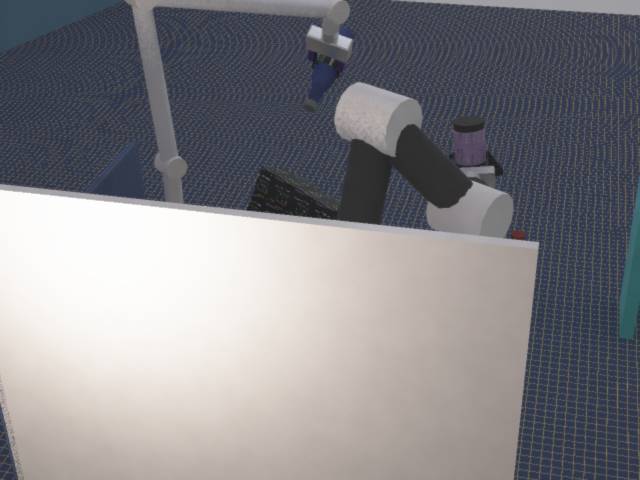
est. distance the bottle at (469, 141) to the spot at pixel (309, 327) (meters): 0.6
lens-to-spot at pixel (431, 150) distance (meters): 1.9
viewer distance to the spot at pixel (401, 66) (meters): 5.7
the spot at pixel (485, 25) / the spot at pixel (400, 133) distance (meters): 4.6
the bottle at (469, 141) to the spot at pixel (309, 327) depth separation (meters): 0.4
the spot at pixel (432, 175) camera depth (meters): 1.9
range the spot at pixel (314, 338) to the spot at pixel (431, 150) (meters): 0.4
